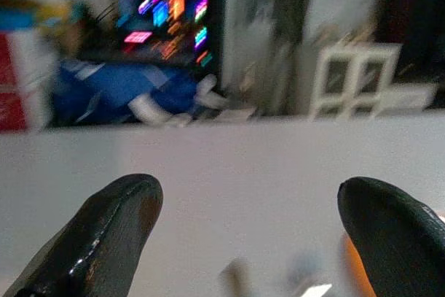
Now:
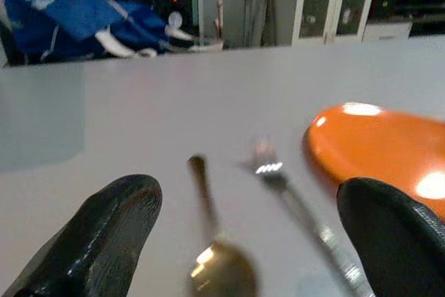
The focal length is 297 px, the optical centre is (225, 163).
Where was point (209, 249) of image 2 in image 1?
out of view
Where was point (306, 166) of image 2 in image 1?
[348, 287]
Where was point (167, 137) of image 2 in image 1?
[199, 236]
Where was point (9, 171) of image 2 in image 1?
hidden
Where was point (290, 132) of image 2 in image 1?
[326, 236]
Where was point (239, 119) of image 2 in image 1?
[272, 215]
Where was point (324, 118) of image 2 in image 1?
hidden
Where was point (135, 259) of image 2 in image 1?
on the gripper
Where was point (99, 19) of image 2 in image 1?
[134, 89]
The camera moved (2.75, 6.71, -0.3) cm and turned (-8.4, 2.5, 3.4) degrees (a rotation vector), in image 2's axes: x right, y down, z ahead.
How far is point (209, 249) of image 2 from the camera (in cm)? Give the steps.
In image 1: out of view, so can't triangulate
Depth by eye ≈ 21.6 cm
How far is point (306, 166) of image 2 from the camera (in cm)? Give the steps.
In image 1: (348, 287)
Lens distortion: small
Without the rotation = (348, 287) rotated by (8.4, -2.5, -3.4) degrees = (333, 230)
Parallax in y = 230 - 166 = 64 px
Pixels from centre = 230 - 163 = 67 px
Depth = (focal length × move down - pixels from centre × move ahead) / parallax = (297 × 6.71 - 67 × (-0.3)) / 64 = (1992.87 - (-20.1)) / 64 = 2012.97 / 64 = 31.5 cm
